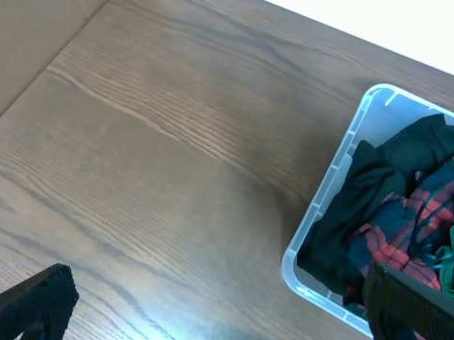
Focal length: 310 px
<question>gripper pushed 12 cm where it points... still short of the plaid shirt at (378, 244)? Yes or no?</question>
<answer>Yes</answer>
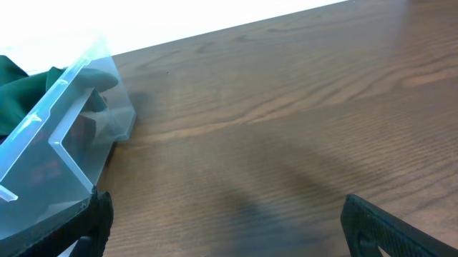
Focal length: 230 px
<question>gripper pushed 7 cm where it points... still short of the green cloth at (24, 88)? Yes or no?</question>
<answer>Yes</answer>
